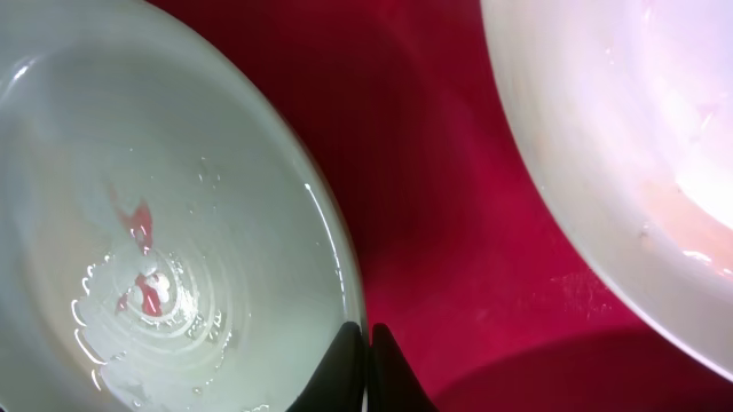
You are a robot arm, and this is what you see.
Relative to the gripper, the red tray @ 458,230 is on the right.
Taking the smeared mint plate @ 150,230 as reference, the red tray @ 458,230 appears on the right side in the photo.
